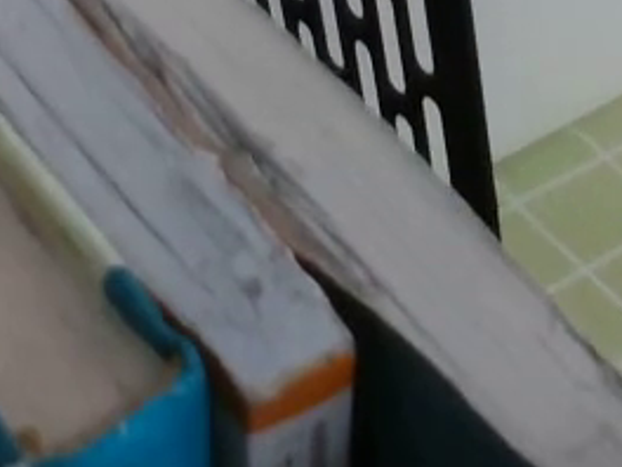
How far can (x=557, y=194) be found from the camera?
1.856ft

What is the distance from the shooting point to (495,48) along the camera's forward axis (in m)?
0.521

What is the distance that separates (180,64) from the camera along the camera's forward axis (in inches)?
6.85

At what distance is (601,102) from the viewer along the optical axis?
60.0 cm

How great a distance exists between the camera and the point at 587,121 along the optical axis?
0.597 m

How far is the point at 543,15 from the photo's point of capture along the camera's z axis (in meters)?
0.527

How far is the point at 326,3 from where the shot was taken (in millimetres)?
359

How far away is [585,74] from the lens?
0.573m

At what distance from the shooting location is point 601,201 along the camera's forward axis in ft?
1.848
